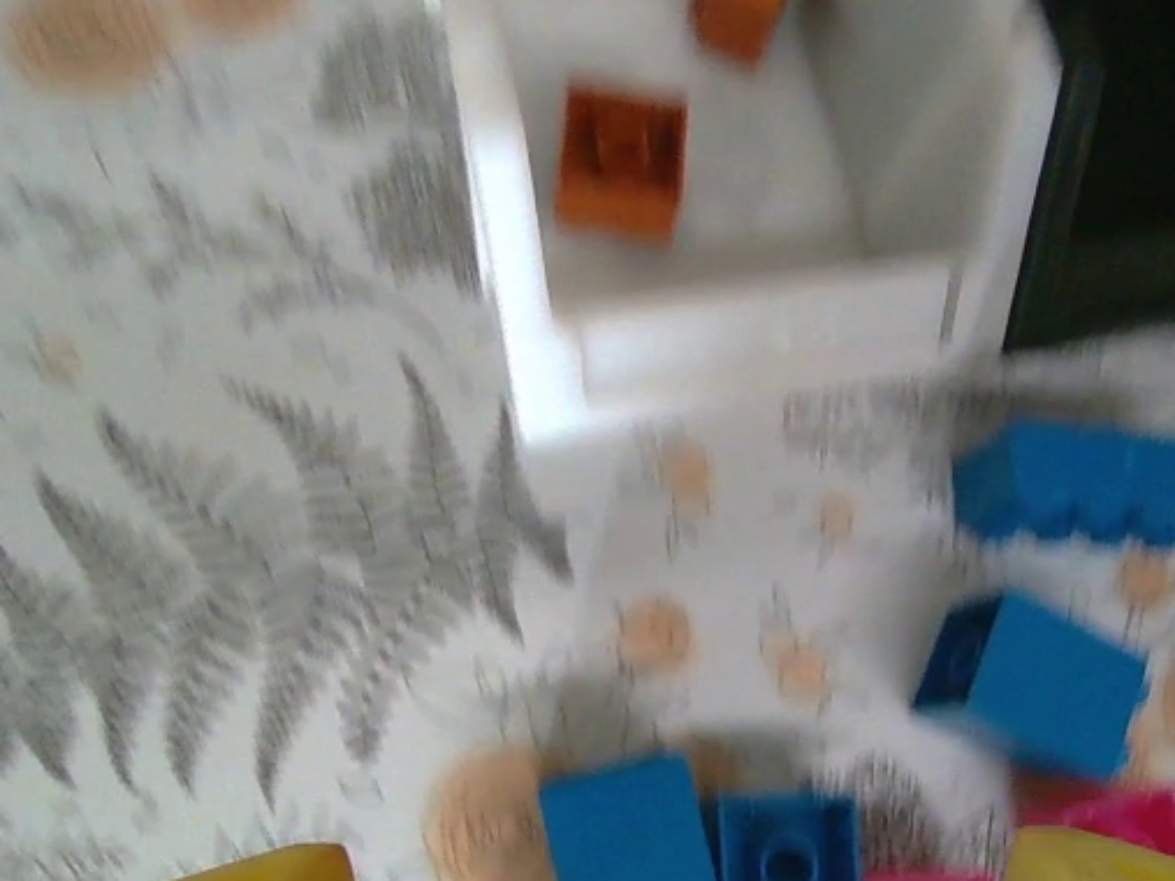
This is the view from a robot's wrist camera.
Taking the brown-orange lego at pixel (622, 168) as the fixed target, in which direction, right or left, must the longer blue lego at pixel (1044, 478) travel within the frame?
left
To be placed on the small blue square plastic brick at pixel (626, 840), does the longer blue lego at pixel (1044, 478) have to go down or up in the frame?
down
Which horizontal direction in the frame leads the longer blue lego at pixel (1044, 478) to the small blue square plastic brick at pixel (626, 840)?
left
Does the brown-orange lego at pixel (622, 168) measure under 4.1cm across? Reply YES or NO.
YES
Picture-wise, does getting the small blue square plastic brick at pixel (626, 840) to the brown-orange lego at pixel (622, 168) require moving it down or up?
up
